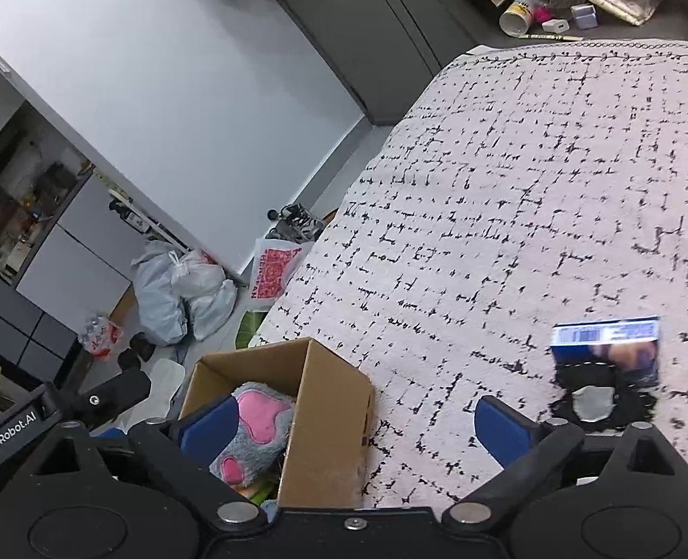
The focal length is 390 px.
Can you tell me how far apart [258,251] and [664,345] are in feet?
4.027

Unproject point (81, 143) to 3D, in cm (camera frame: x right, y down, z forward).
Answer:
(-85.6, -45.6, 103.4)

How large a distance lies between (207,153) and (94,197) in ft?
4.042

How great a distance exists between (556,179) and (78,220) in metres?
2.413

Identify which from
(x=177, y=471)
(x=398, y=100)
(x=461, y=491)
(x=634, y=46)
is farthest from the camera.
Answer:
(x=398, y=100)

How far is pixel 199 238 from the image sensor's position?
1323mm

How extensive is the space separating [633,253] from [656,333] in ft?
0.359

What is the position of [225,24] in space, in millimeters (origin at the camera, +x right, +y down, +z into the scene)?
(-434, -935, 1181)

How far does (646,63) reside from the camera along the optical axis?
1.111 feet

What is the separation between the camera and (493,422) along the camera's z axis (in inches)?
4.33

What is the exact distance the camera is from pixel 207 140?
1.262 m

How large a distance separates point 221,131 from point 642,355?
138.7cm

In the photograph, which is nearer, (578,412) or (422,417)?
(578,412)

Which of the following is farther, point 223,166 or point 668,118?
point 223,166

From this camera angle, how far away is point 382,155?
1.760 feet

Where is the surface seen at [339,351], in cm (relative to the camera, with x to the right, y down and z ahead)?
(-0.4, 7.2, 39.3)

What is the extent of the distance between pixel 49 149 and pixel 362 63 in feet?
6.922

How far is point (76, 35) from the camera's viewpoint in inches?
33.81

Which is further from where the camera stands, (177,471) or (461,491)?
(461,491)

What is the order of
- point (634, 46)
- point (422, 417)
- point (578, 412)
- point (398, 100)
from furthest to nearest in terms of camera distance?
point (398, 100), point (634, 46), point (422, 417), point (578, 412)

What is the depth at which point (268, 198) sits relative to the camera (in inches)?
57.65

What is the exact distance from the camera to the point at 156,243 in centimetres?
147.2

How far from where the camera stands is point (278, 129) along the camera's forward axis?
56.27 inches
